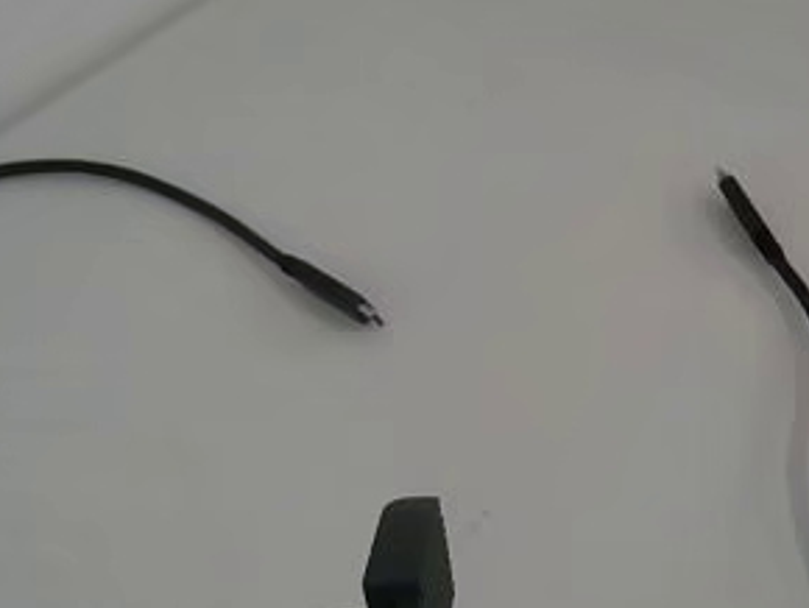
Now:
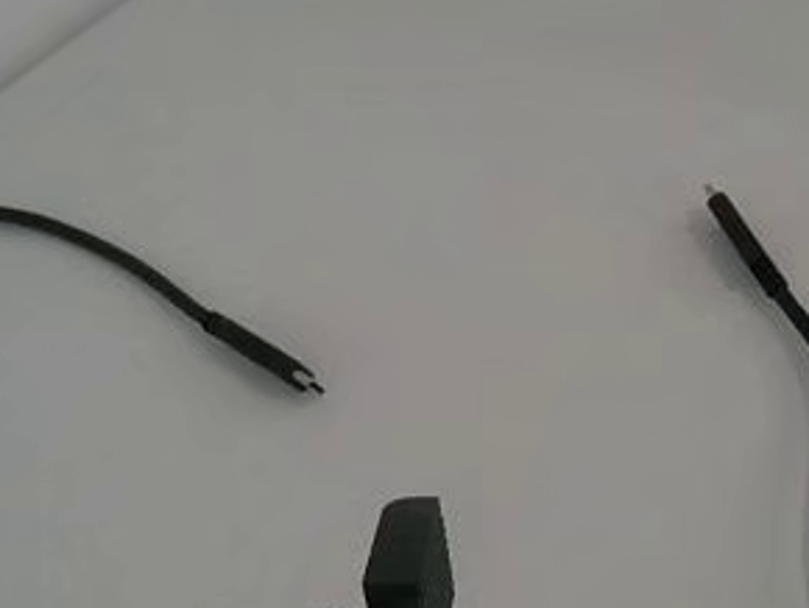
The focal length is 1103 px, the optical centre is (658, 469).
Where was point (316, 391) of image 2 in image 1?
[378, 324]
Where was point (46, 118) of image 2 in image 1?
[132, 88]
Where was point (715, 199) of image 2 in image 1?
[725, 181]
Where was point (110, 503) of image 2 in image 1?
[196, 414]
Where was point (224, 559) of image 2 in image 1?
[296, 463]
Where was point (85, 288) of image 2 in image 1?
[170, 235]
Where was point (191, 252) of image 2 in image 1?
[263, 208]
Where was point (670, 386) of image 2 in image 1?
[681, 335]
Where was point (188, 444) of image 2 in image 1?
[263, 368]
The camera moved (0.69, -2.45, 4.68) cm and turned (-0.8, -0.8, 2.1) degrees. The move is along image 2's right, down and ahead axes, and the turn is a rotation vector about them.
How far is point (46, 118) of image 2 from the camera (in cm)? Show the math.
In image 1: (132, 88)
Lens distortion: too large to triangulate
Depth ≈ 36.0 cm
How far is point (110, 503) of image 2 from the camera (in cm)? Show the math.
In image 1: (196, 414)
Lens distortion: small
With the camera's turn undone = (196, 414) rotated by (0.8, 0.8, -2.1) degrees = (212, 416)
Parallax in x = 212 − 110 = 102 px
Pixels from centre = 212 − 658 = -446 px
Depth = (focal length × move right − pixels from centre × move ahead) ÷ parallax = (1103 × 0.69 − (-446) × 4.68) ÷ 102 = (761.07 − (-2087.28)) ÷ 102 = 2848.35 ÷ 102 = 27.9 cm
